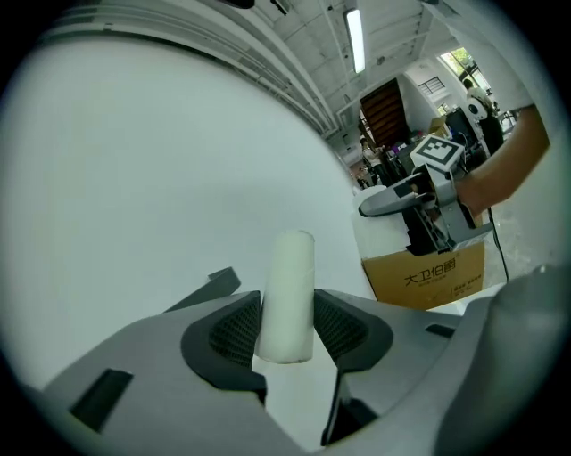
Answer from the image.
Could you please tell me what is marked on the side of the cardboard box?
The side of the box has dark Chinese characters printed on it.
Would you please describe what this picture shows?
A gripper holds a pale cylindrical object in front of a large white surface, with another gripper, a cardboard box and a cluttered indoor room visible to the right.
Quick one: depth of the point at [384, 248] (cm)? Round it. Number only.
18
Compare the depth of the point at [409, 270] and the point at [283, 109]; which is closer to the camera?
point at [409, 270]
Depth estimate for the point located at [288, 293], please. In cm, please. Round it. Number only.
9
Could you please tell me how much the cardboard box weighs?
Sorry, the photo can't show its weight.
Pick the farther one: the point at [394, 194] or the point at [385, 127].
point at [385, 127]
